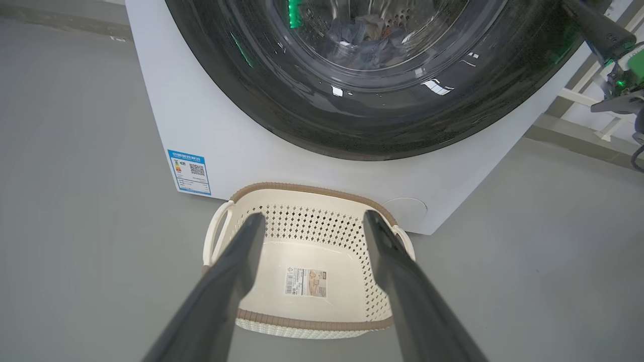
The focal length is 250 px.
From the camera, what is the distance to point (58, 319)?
33.1cm

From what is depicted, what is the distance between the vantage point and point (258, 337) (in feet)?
1.22

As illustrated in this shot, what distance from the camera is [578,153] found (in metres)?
1.16

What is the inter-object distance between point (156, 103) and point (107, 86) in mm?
557

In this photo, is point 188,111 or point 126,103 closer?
point 188,111

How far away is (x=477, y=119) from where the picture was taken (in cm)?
31.2

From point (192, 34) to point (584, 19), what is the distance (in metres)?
0.41

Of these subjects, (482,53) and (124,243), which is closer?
(482,53)

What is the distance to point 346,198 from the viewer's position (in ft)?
1.46

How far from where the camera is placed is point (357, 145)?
1.158ft

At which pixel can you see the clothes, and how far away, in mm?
(360, 37), 309 mm

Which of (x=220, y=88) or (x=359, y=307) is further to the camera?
(x=359, y=307)

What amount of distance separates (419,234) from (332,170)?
0.30 meters

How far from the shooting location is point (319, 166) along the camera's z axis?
43.9 centimetres

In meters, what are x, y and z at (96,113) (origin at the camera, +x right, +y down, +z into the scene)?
(-0.607, -0.171, 0.645)

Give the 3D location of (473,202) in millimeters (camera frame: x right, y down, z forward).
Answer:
(450, 78, 716)

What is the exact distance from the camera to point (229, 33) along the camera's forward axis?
11.03 inches

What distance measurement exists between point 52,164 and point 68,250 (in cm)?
24.5
